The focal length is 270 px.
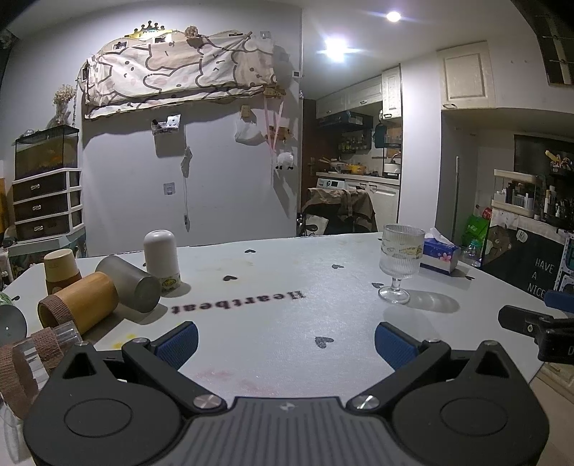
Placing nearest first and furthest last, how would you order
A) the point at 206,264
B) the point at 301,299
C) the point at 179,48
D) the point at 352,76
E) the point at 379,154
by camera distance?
the point at 301,299 < the point at 206,264 < the point at 179,48 < the point at 352,76 < the point at 379,154

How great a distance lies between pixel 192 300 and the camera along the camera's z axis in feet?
1.42

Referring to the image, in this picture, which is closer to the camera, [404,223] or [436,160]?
[436,160]

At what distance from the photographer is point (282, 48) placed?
3.619 ft

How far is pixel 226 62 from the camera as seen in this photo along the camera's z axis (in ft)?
3.38

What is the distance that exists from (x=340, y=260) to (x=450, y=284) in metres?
0.27

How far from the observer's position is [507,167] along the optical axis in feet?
4.73

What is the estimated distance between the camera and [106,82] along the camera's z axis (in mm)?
849

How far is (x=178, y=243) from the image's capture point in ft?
4.23

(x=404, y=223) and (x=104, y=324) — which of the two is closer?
(x=104, y=324)

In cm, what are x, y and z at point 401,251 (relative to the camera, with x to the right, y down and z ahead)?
(18.2, -1.5, 39.6)

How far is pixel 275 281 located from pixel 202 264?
0.622 ft

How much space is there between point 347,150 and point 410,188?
177.3 cm

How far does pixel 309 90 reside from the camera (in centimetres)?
282.7

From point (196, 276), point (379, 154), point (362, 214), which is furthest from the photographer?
point (379, 154)

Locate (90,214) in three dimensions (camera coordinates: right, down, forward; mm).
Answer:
(-985, -239, 1071)

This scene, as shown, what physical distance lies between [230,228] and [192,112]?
637 mm

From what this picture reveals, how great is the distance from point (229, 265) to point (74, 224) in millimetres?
939

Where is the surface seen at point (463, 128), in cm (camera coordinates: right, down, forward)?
(139.1, -104.8, 156.8)

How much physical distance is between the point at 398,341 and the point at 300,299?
1.117 ft

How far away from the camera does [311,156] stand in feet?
11.72

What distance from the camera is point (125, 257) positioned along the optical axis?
62.8 cm

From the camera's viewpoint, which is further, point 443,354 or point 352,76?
point 352,76
